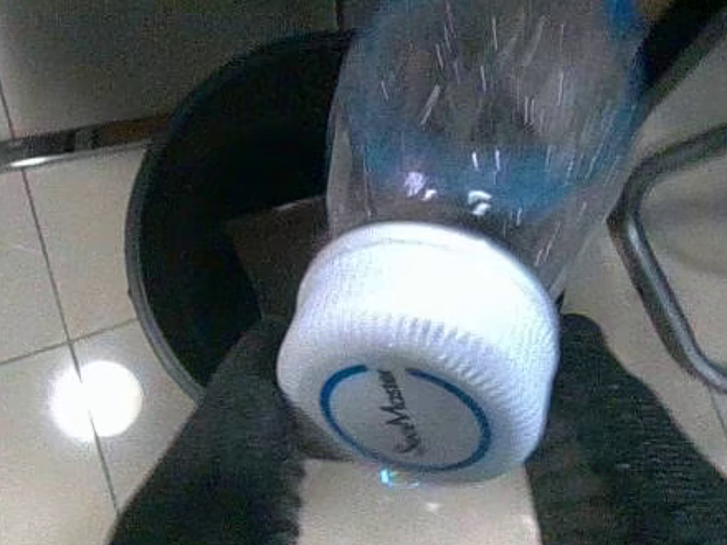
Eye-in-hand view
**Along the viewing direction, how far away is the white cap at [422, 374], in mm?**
Somewhere near 65 millimeters.

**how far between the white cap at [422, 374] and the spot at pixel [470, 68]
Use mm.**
50 millimeters or so.

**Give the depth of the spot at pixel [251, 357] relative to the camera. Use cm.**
Maybe 8.2 centimeters.

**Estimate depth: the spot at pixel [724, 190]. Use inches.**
Roughly 27.2 inches.

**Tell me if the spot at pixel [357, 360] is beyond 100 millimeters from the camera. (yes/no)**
No

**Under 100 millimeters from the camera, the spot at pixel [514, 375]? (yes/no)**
Yes

